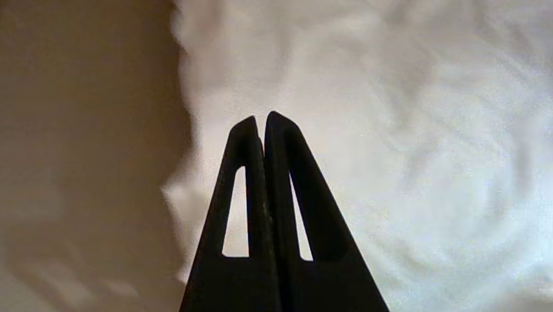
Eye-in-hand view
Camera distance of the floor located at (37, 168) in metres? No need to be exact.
1.00
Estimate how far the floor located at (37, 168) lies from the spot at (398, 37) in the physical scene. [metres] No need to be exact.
0.89
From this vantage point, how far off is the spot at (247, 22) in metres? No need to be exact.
0.59
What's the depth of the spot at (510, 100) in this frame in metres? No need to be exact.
0.63
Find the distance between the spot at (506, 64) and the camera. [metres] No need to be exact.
0.66
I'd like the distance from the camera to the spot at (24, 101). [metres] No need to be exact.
1.10
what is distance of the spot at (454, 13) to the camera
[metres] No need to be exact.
0.74
